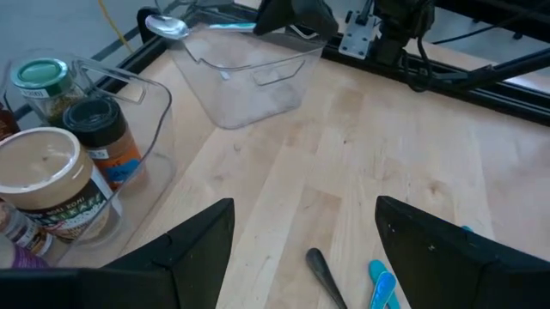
Estimate the distance between the camera and the spot at (243, 50). Roughly is fine.
Answer:
Maybe 50cm.
Can you tell if the spot at (19, 153) is more than 50cm away from the camera? Reply YES or NO.
Answer:
NO
Is the spot at (334, 52) in excess of 20cm from the lens? Reply YES or NO.
Answer:
YES
